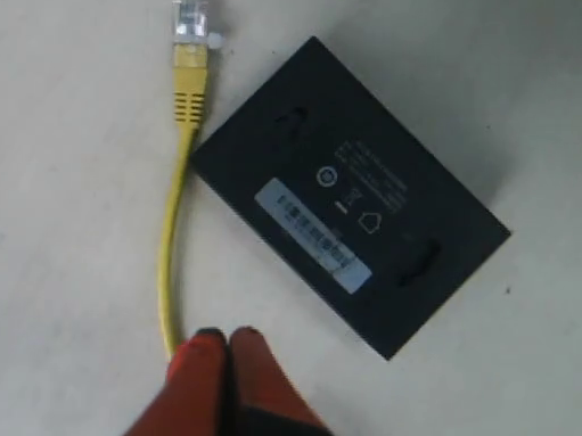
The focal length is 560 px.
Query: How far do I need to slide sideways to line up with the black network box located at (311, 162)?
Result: 24 mm right.
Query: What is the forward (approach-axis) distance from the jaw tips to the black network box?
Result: 59 mm.
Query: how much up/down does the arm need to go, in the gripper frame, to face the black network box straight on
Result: 30 mm up.
